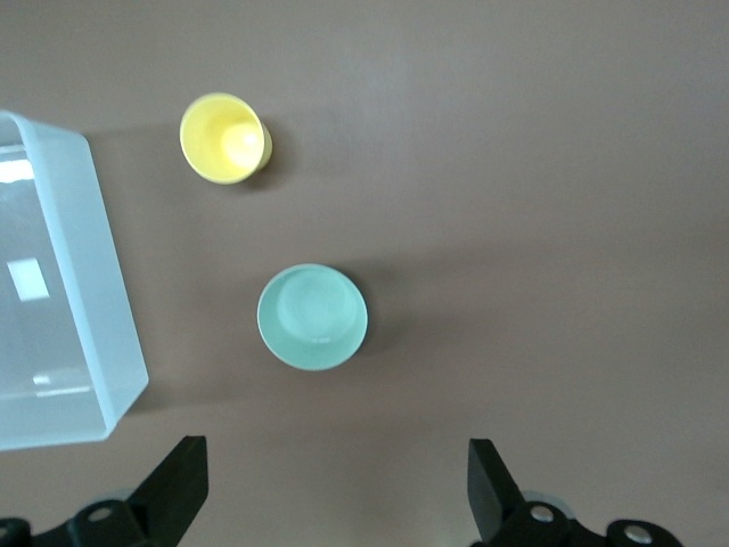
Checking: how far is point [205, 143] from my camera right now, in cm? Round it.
45 centimeters
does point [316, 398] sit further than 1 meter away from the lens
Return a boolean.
false
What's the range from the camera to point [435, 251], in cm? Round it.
51 centimeters
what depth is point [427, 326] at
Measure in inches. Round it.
21 inches
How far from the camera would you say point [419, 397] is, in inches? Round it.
22 inches
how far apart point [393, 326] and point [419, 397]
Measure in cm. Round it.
10 centimeters
